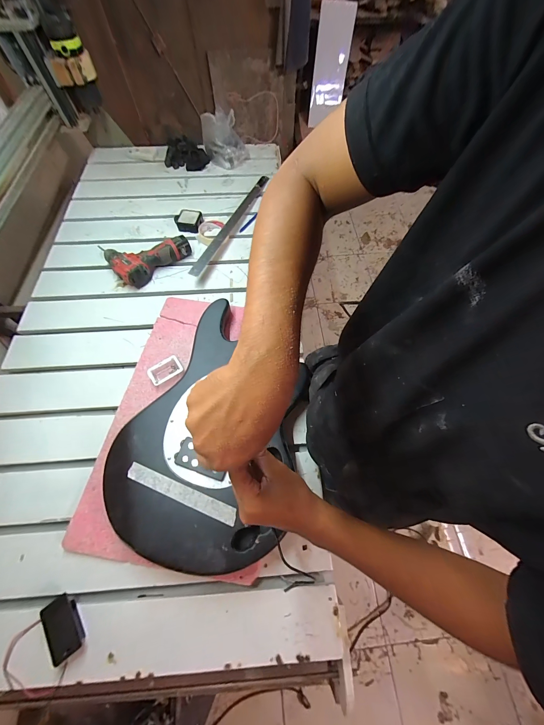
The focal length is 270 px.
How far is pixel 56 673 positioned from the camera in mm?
383

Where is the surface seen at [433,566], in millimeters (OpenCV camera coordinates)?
(172, 218, 285)

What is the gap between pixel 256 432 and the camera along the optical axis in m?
0.23

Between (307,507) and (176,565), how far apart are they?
25.1 centimetres

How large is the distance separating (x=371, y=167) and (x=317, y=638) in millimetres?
619

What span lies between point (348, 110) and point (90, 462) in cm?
65.8

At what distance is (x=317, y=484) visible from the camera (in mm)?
509

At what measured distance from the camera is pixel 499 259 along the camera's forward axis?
0.18 metres

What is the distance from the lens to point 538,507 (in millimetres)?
197

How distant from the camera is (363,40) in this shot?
175.7 centimetres

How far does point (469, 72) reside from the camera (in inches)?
6.89

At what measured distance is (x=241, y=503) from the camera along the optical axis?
0.30 metres

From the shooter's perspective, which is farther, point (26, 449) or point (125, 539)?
point (26, 449)

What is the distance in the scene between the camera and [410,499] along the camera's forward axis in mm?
350

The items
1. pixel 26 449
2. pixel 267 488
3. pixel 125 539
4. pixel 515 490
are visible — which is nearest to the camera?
pixel 515 490

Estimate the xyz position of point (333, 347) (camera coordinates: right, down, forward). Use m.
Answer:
(0.112, -0.027, 0.490)

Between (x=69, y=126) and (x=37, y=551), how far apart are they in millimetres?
1158

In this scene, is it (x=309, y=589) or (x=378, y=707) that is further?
(x=378, y=707)

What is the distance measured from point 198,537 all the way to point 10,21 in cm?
125.7

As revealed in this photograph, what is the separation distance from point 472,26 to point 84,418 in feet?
2.37

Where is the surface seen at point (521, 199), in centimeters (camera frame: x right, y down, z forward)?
(15.8, -10.3, 17.0)

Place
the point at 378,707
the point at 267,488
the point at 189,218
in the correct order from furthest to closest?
1. the point at 378,707
2. the point at 189,218
3. the point at 267,488

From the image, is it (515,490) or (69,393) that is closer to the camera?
(515,490)
